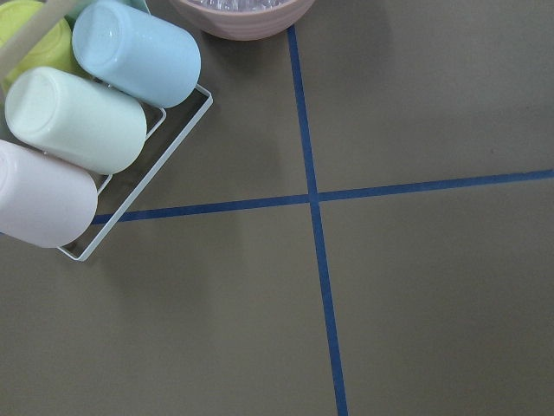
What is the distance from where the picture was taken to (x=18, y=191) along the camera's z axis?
0.28m

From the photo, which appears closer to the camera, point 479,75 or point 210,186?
point 210,186

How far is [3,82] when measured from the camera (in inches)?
11.78

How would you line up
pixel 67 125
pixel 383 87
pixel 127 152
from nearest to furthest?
1. pixel 67 125
2. pixel 127 152
3. pixel 383 87

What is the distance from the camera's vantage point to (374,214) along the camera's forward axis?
43.0 cm

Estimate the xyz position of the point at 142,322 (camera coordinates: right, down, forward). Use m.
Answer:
(-0.135, 0.112, 0.402)

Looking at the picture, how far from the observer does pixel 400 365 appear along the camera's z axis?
15.63 inches

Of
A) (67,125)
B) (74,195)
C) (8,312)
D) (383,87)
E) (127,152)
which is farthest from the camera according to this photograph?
(383,87)

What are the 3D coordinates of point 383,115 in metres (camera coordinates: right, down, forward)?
(0.120, -0.107, 0.455)

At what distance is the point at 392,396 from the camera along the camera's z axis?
391 mm

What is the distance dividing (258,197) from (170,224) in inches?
3.83

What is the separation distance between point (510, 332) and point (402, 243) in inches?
5.41

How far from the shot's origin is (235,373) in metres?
0.39

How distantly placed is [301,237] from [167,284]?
146 millimetres

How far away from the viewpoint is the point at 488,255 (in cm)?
42.2

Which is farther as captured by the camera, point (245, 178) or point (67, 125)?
point (245, 178)

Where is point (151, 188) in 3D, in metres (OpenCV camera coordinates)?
(-0.135, -0.024, 0.432)

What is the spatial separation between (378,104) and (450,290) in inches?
8.54

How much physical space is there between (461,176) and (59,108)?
0.39 meters

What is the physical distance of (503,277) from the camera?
41.7 centimetres

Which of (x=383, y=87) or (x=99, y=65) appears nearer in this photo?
(x=99, y=65)

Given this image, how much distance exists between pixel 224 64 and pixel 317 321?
305mm

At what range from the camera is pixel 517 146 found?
44.9 cm
